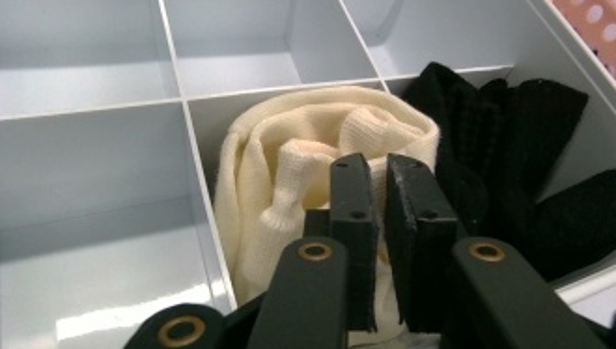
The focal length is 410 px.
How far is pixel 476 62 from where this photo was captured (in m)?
0.167

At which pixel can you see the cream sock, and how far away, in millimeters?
(294,165), 98 millimeters

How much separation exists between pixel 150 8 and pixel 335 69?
80 mm

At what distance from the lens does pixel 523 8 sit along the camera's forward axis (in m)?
0.142

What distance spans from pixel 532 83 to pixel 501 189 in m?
0.036

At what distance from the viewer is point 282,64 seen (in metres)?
0.200

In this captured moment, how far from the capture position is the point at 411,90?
5.25 inches

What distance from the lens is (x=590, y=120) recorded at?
12.4 centimetres

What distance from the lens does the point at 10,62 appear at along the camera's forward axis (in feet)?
0.556

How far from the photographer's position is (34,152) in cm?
11.0

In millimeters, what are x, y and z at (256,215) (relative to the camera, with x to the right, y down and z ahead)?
(-13, 11, 106)

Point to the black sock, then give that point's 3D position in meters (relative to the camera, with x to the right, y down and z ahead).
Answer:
[518, 165], at (0.063, -0.003, 0.117)

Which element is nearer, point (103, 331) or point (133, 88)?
point (103, 331)

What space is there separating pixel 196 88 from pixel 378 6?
103 millimetres

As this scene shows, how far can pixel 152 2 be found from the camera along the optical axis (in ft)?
0.512

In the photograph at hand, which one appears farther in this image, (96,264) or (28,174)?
(96,264)

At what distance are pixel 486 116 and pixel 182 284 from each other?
11.4 cm

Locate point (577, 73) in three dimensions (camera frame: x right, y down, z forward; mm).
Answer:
(88, -33, 127)

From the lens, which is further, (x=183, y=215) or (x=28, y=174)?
(x=183, y=215)
